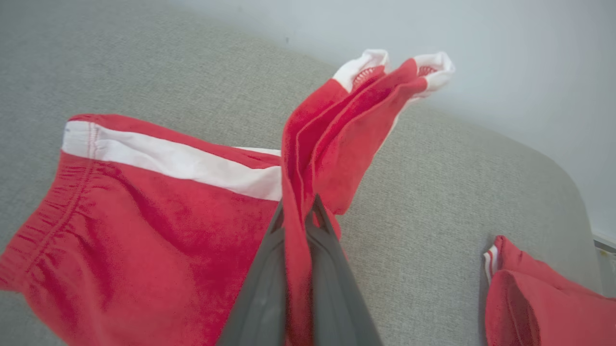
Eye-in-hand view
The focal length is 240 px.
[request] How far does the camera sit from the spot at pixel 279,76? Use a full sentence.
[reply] The spot at pixel 279,76 is at a depth of 0.270 m.
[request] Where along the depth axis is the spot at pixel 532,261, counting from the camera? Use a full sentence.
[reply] Seen from the camera, the spot at pixel 532,261 lies at a depth of 0.219 m.
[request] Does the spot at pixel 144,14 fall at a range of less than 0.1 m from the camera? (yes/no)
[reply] no
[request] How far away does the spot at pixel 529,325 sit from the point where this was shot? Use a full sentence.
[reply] In camera coordinates, the spot at pixel 529,325 has a depth of 0.177 m.
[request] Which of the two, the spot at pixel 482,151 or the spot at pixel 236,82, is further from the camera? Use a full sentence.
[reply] Measured from the camera, the farther of the spot at pixel 482,151 and the spot at pixel 236,82 is the spot at pixel 482,151.
